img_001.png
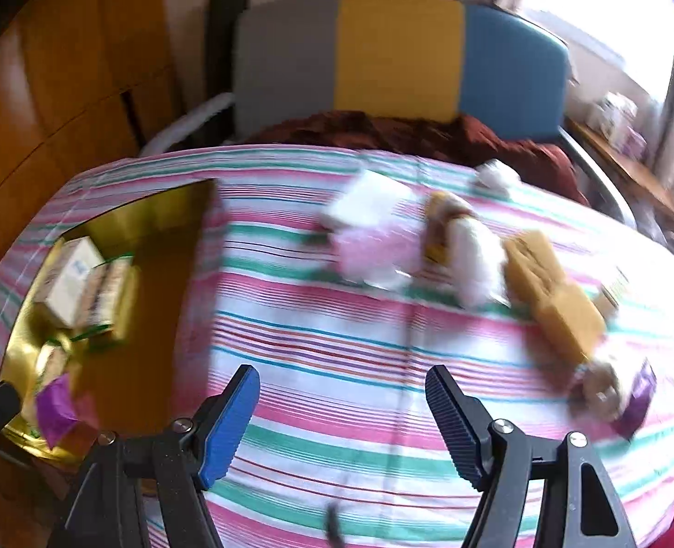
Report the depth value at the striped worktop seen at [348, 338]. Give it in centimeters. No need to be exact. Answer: 20
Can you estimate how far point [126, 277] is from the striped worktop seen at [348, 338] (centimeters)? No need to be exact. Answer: 24
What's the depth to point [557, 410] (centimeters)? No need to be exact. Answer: 15
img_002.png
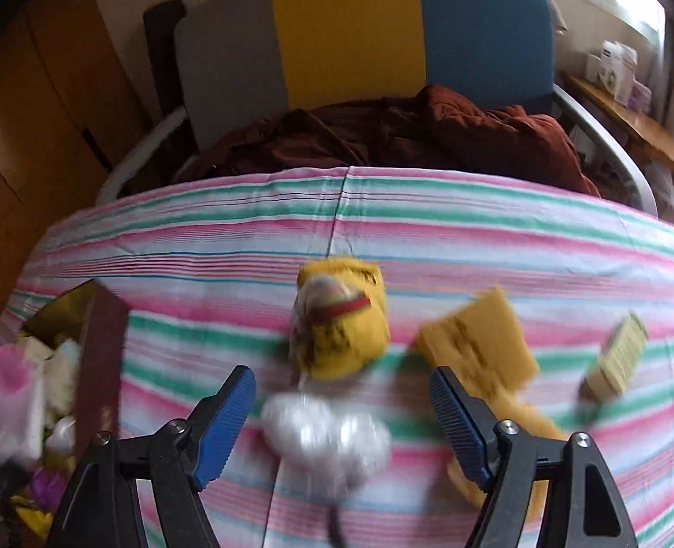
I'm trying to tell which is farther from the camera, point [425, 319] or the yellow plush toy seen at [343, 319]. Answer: point [425, 319]
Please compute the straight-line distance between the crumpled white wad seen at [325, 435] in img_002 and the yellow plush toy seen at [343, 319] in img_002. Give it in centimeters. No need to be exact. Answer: 6
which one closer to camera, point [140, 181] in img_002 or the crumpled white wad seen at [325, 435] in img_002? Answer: crumpled white wad seen at [325, 435] in img_002
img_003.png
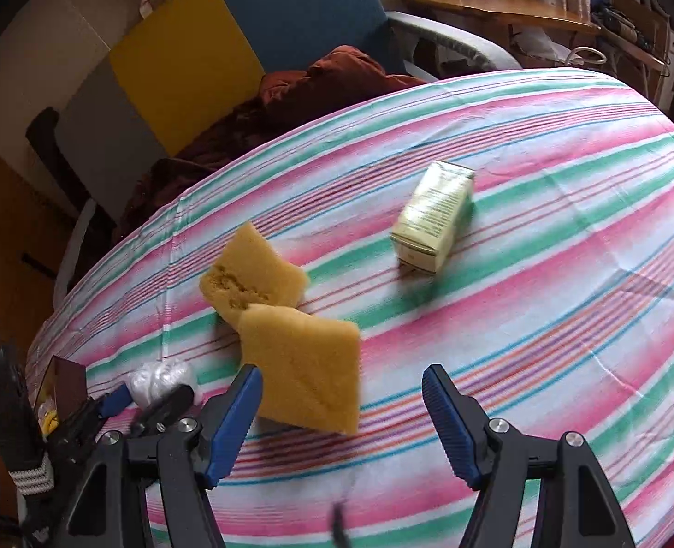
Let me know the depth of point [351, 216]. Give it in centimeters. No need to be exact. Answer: 22
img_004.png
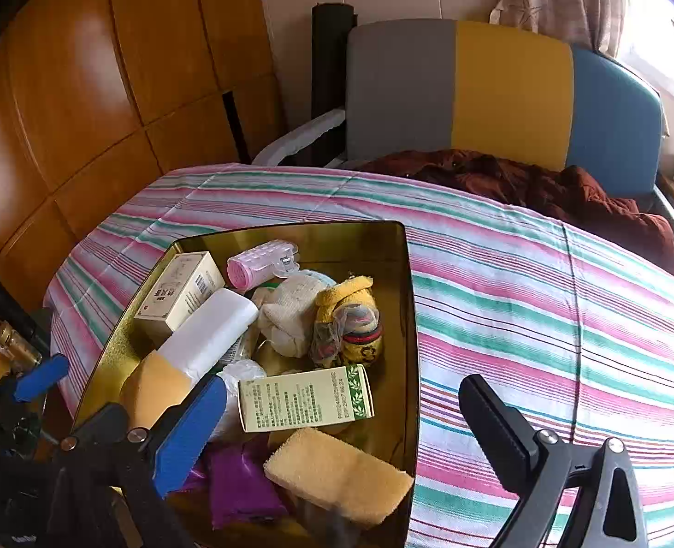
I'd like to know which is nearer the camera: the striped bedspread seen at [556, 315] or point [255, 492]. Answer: point [255, 492]
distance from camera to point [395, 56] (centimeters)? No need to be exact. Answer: 71
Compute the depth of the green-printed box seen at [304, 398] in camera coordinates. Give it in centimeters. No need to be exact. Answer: 14
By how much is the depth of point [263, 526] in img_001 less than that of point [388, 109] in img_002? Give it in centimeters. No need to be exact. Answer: 43
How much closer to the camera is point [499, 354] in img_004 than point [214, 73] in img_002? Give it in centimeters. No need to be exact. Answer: 44
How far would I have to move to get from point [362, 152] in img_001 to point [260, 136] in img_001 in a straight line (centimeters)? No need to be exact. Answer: 38
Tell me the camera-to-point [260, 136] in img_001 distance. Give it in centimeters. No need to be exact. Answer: 64
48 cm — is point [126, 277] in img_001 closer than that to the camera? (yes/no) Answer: yes
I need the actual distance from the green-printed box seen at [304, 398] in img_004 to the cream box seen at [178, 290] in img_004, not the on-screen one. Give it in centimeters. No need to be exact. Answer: 18
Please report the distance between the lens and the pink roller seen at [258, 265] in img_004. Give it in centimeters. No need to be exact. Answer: 25
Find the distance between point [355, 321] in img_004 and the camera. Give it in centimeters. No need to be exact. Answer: 18
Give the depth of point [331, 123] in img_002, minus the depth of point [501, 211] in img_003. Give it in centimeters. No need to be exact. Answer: 42
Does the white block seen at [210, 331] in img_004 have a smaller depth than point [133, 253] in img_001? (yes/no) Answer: yes
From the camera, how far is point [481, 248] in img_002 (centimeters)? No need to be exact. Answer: 22
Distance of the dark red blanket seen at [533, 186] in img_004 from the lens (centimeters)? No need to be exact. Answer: 57
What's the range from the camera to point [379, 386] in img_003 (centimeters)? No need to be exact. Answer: 15
